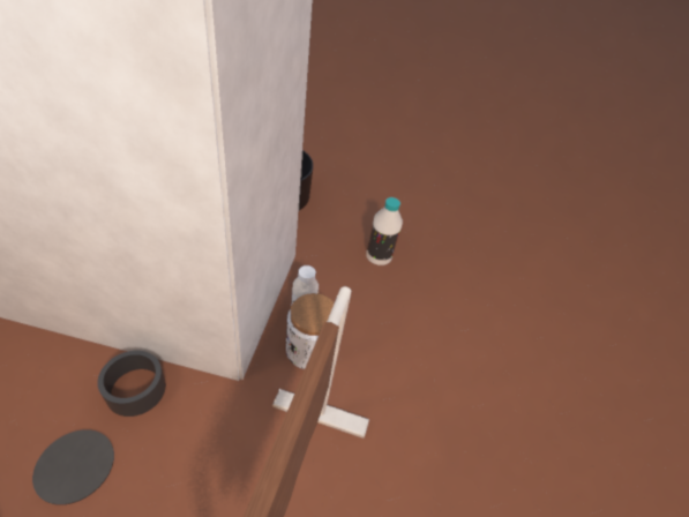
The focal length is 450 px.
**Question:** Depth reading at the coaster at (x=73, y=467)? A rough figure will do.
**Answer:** 65 centimetres

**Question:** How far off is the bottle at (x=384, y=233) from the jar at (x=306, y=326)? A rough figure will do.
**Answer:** 31 centimetres

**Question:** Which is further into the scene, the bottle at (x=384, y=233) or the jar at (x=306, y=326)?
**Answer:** the bottle

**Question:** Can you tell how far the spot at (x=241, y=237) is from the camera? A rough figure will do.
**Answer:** 57 centimetres

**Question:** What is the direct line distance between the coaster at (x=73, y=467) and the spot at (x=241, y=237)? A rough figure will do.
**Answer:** 43 centimetres

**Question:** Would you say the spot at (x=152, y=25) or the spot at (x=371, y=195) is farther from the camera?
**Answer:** the spot at (x=371, y=195)

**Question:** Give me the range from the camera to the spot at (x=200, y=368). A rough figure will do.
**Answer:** 78 centimetres

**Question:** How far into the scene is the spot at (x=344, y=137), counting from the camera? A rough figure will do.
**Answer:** 136 centimetres

